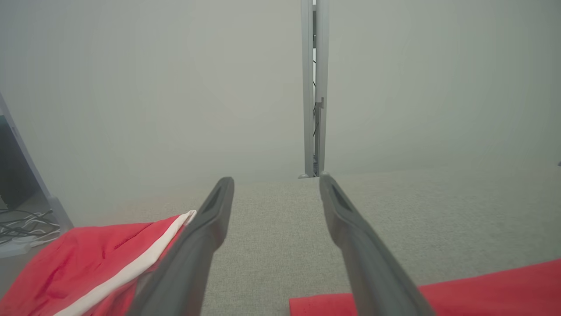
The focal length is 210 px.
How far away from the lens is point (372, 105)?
67.5 centimetres

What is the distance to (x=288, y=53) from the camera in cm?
60.3

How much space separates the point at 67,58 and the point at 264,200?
2.350 ft

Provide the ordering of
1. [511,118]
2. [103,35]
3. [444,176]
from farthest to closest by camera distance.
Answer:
[511,118]
[103,35]
[444,176]

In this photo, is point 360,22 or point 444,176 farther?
point 360,22

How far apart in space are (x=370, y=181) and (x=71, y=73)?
0.86 meters

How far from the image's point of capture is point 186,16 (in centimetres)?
55.7

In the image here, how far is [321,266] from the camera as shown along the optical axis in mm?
245

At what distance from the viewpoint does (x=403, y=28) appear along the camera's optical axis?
591 mm

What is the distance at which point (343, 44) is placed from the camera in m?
0.61

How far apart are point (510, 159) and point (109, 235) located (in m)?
1.16

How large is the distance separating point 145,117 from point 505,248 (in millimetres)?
845

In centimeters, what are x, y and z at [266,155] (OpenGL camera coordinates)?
(-4.8, 3.9, -72.2)

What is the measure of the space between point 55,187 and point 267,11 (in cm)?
94.3

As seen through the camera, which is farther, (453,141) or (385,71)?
(453,141)

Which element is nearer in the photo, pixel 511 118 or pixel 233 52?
pixel 233 52

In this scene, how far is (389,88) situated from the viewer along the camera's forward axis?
656 mm

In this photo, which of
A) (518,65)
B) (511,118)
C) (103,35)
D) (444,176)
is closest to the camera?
(444,176)

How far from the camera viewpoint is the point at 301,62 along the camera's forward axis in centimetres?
61.5

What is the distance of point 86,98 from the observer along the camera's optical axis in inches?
24.68

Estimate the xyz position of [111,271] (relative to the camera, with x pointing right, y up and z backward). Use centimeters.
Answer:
(-18.7, -11.5, -22.8)

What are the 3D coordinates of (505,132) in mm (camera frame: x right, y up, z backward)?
(777, 119, -709)

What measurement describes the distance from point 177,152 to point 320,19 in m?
0.59
